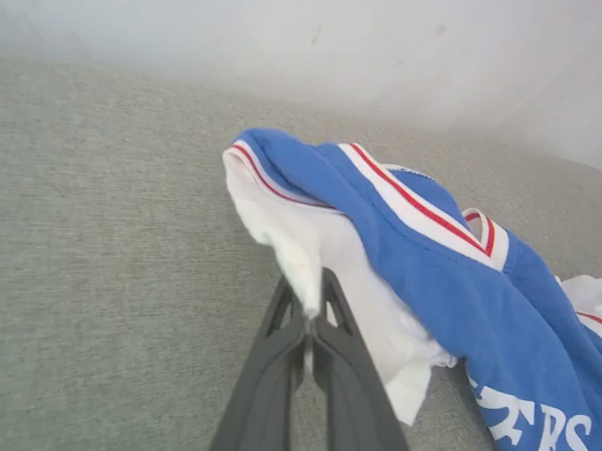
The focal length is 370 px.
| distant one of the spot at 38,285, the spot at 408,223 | The spot at 408,223. |
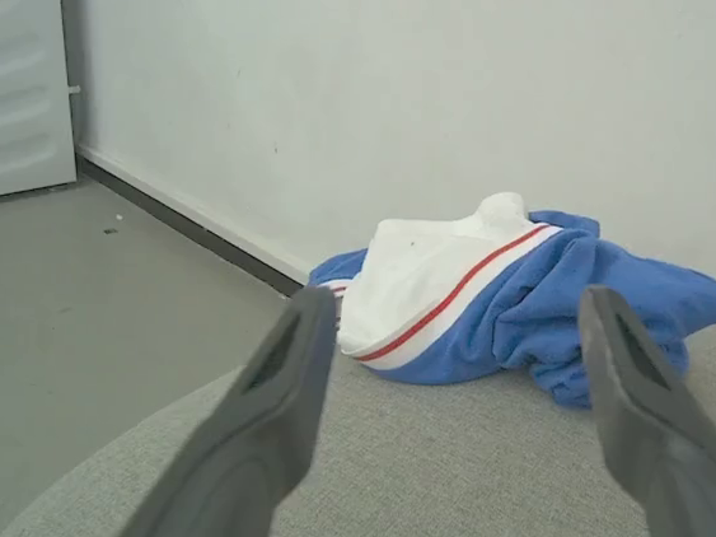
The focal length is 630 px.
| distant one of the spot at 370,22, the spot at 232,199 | The spot at 232,199. |
